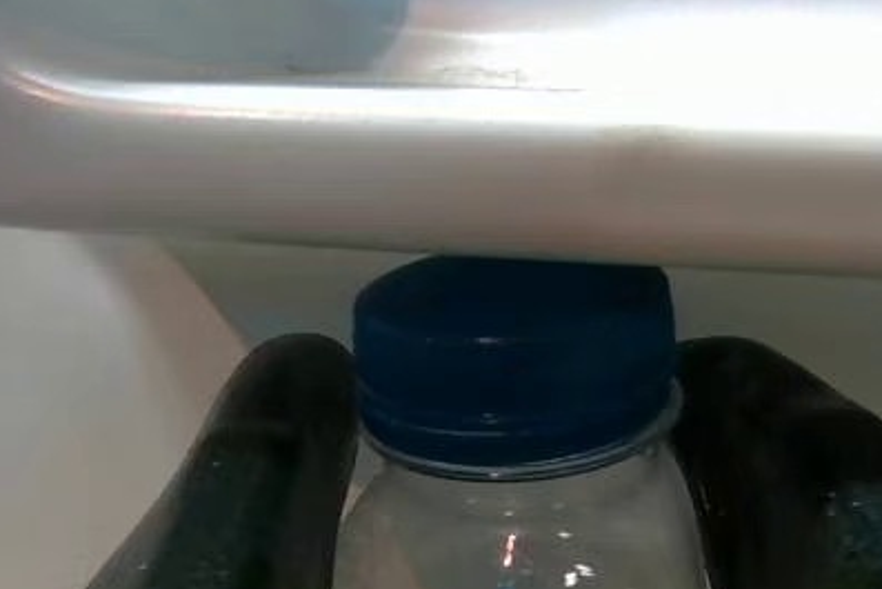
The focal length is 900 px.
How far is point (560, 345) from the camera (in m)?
0.074
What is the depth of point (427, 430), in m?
0.077
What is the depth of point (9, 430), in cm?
11.3
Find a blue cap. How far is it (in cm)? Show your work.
Location: (492, 361)
Edge pixels: (356, 362), (674, 362)
Size in the image = 674 - 356 = 318 px
True size ≈ 2.8 cm
Distance from the camera = focal length * true size / size in the image = 900 * 2.8 / 318 = 7.9 cm
